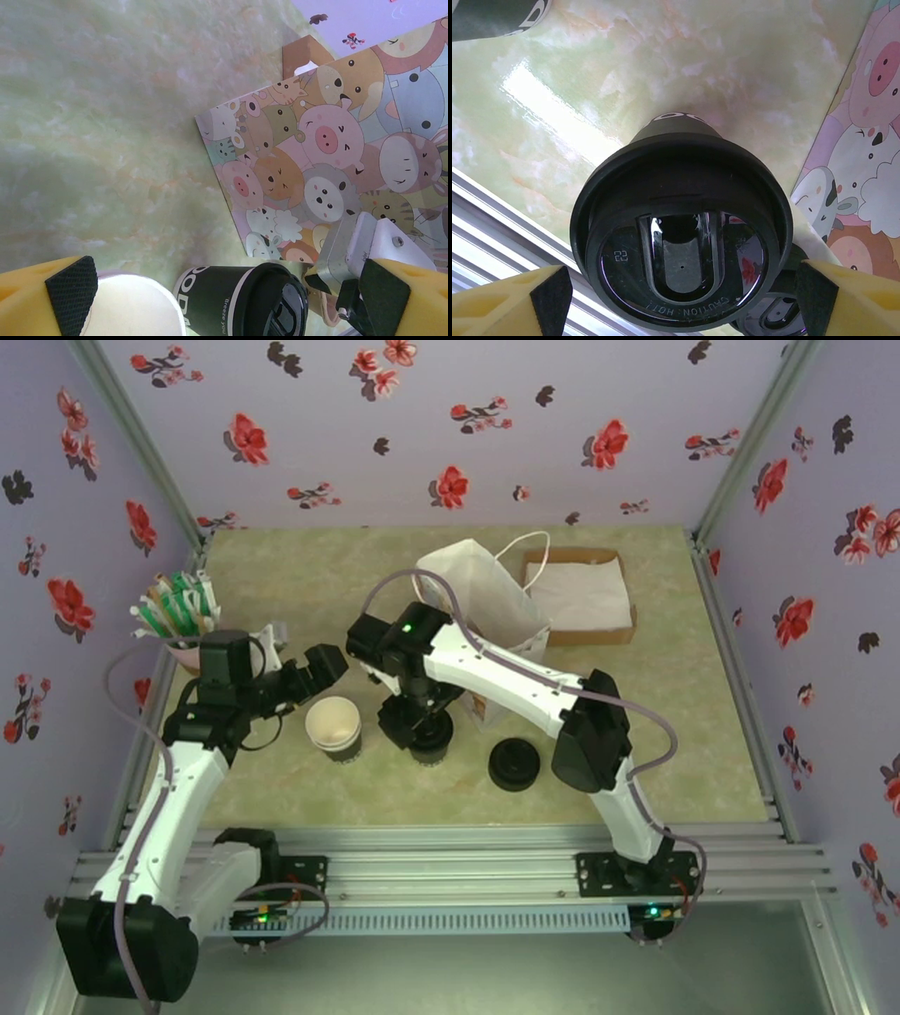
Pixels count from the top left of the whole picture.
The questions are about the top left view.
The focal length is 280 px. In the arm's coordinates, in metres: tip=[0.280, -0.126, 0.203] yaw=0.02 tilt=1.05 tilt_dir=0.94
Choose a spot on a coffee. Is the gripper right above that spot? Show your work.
Coffee: pixel (238, 304)
Where the gripper would land: (57, 242)
Gap right in the image ≈ 0.109 m
Gap up in the image ≈ -0.046 m
Image right, in the arm's axes = (cos(yaw), sin(yaw)) = (cos(0.02), sin(0.02)) = (1.000, 0.020)
Image up, in the arm's axes = (-sin(yaw), cos(yaw)) = (-0.020, 1.000)
Move = gap right × image right + gap up × image up = 0.109 × (1.000, 0.020) + (-0.046) × (-0.020, 1.000) = (0.110, -0.044) m
Target = tip + move = (0.280, -0.126) + (0.110, -0.044) = (0.390, -0.170) m
Length of the move = √(0.110² + (-0.044)²) = 0.118 m
Lined up (within 0.02 m)? 0.118 ≥ 0.02, so no
